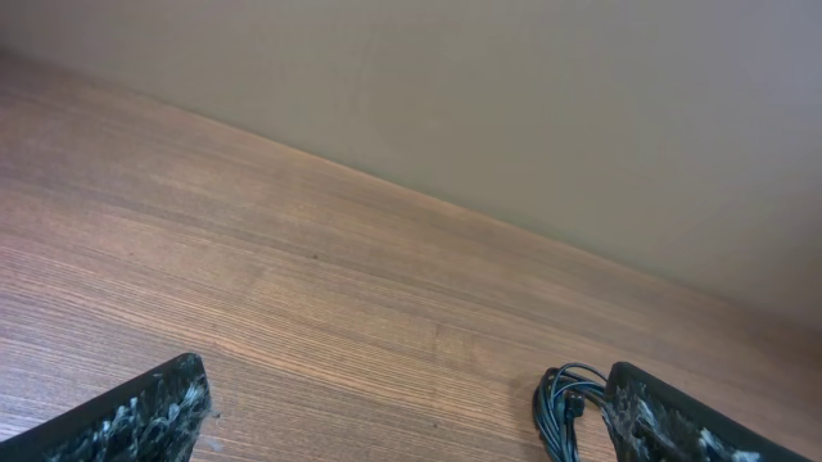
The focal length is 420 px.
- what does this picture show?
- it shows a gripper's two dark fingers over a mostly bare wood-grain surface with a bundled dark cable on it.
- Figure out whether the coil at [563, 410] lies left or right of the hand.
- Right.
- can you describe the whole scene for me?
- a brown wood-grain surface runs diagonally across the view, with a plain greyish area beyond it. a bundle of dark cable lies towards the lower right, and two dark gripper fingers with scuffed, shiny tips poke in from the bottom corners. the rest of the surface is mostly empty.
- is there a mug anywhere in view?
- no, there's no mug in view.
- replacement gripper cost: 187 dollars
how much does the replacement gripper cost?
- the replacement gripper costs 187 dollars.
